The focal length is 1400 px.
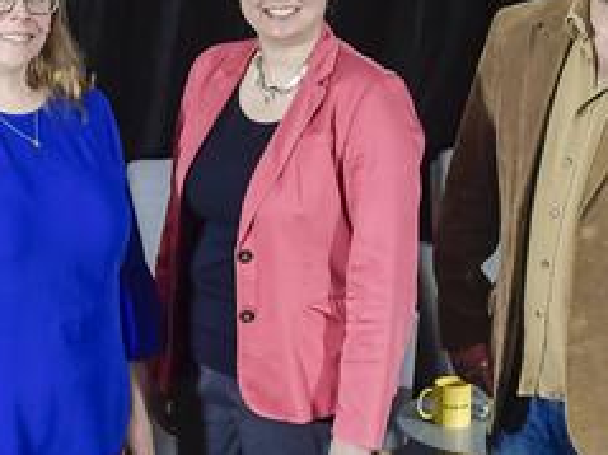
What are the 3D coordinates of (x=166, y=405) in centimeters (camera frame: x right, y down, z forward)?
(-23, 29, 233)

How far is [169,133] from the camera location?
4.20 m

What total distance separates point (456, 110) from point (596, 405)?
245cm

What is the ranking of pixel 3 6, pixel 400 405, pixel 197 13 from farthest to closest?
pixel 197 13 > pixel 400 405 > pixel 3 6

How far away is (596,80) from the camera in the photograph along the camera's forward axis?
2.04 meters

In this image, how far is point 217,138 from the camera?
2.15 metres

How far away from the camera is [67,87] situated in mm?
2021

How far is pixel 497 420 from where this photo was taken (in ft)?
7.21

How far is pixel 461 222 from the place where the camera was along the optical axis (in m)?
2.31

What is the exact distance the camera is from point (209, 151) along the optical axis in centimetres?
215

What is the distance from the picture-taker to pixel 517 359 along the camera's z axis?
2.13 meters

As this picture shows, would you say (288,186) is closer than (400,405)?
Yes

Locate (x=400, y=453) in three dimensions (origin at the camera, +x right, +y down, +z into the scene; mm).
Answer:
(281, 657, 4099)

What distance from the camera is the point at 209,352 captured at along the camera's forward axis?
2174mm

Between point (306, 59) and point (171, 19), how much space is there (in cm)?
195

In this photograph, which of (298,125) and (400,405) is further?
(400,405)

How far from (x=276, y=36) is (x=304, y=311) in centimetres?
41

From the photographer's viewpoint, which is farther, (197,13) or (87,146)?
(197,13)

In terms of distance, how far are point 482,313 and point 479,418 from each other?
900 mm

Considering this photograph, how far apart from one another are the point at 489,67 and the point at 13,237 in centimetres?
80

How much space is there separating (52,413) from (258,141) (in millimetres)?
500

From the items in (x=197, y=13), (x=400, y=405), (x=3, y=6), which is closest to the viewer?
(x=3, y=6)

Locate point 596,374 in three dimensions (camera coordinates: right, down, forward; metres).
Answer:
(0.42, 0.21, 2.02)
